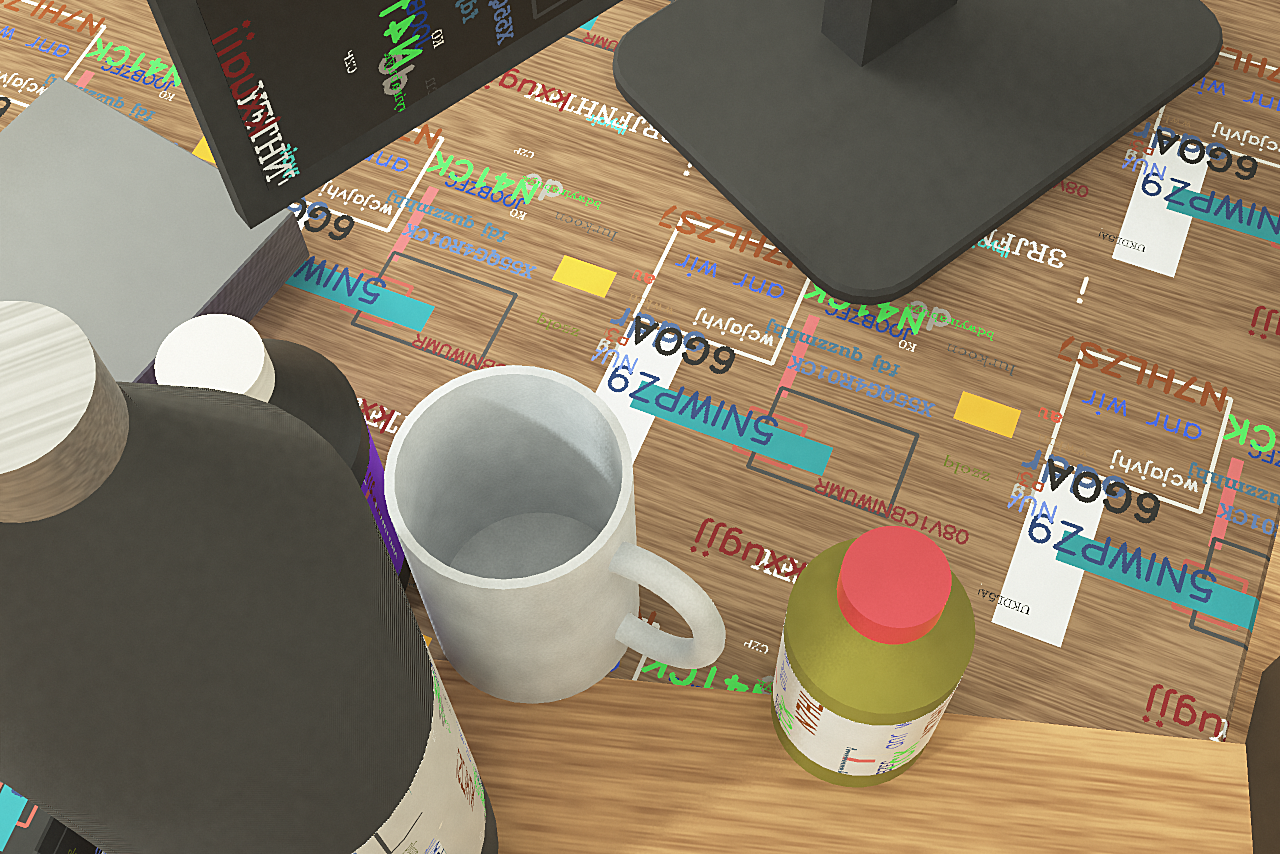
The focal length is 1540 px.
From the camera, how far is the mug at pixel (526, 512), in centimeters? Roughly 55cm.
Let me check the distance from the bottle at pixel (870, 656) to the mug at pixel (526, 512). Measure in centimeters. Roughly 17cm.
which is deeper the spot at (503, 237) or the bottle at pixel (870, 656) The spot at (503, 237).
